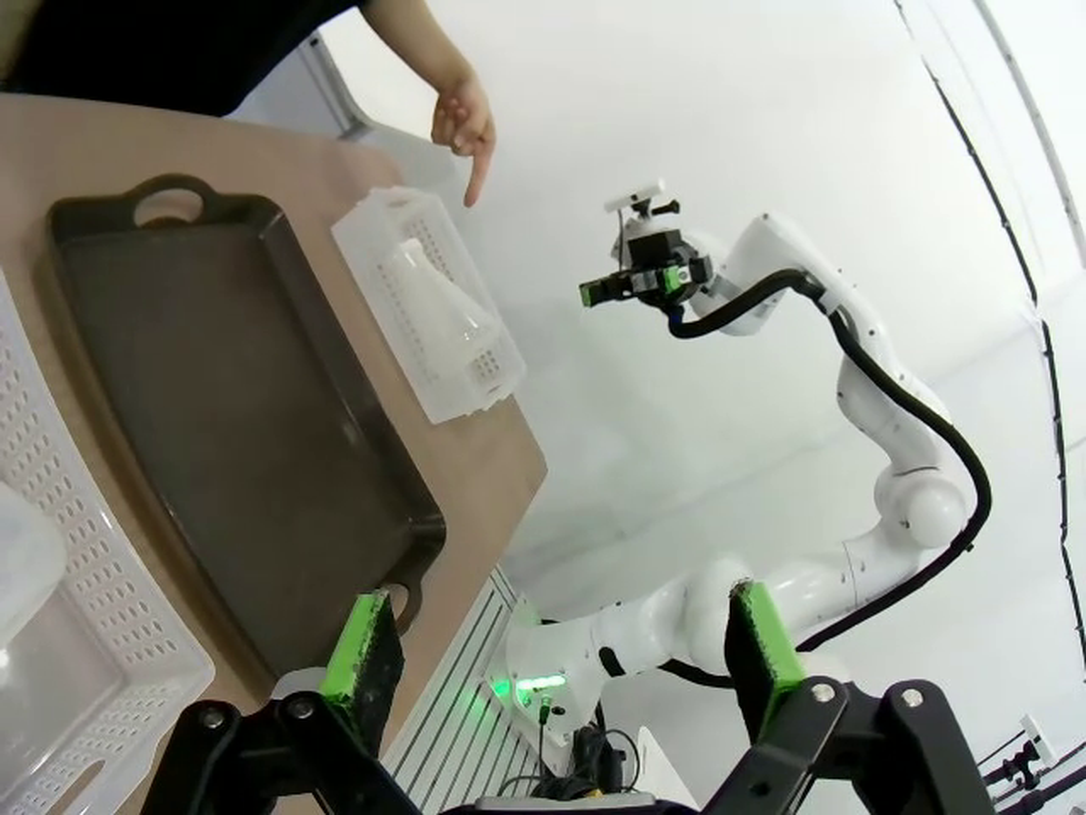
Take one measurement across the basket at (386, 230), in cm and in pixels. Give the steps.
True size ~ 28.0 cm
Edges: (373, 191), (485, 408)
Size in pixels = sqrt((485 - 373)**2 + (408 - 191)**2) = 244 px
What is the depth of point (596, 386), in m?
1.599
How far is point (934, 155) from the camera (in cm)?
118.0
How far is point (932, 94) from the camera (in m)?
1.126
